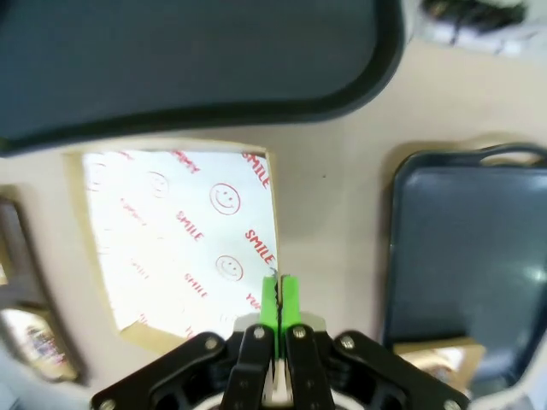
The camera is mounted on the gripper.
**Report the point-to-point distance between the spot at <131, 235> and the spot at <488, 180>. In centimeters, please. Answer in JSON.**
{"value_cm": 39.8}

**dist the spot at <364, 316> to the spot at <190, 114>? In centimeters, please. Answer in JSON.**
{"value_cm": 30.3}

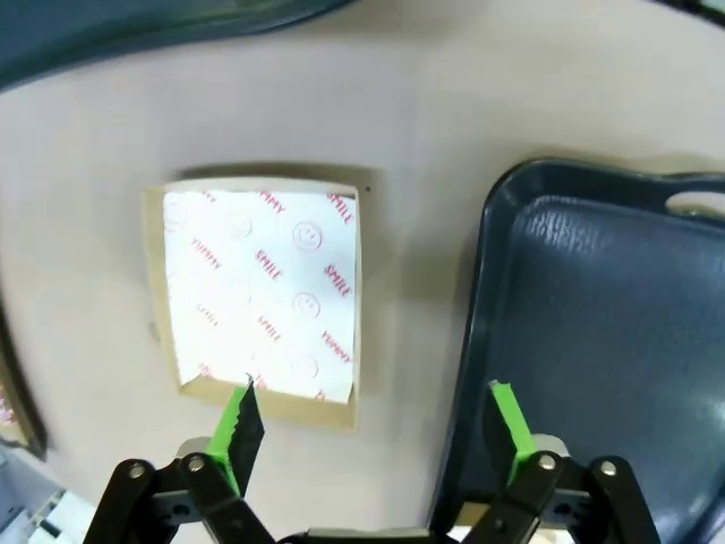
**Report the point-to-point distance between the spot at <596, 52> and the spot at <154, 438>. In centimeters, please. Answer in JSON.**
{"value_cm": 46.0}

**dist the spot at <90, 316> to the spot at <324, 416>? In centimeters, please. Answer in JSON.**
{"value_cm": 23.3}

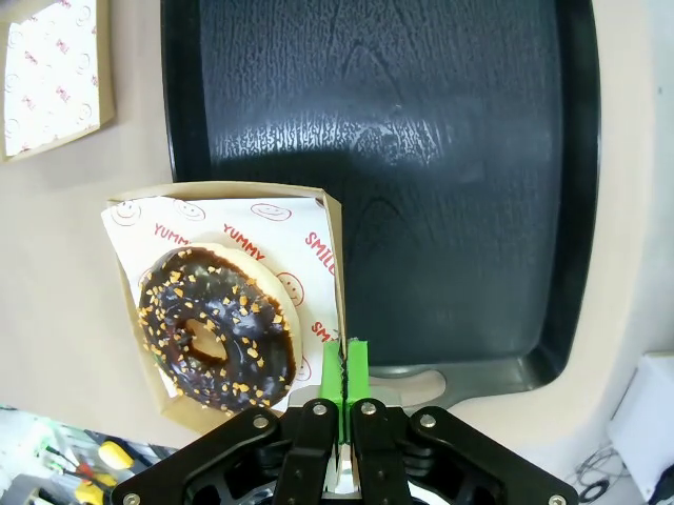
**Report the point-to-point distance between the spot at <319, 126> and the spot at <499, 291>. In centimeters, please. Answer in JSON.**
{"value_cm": 17.9}

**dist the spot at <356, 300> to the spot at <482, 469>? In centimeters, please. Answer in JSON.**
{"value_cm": 21.0}

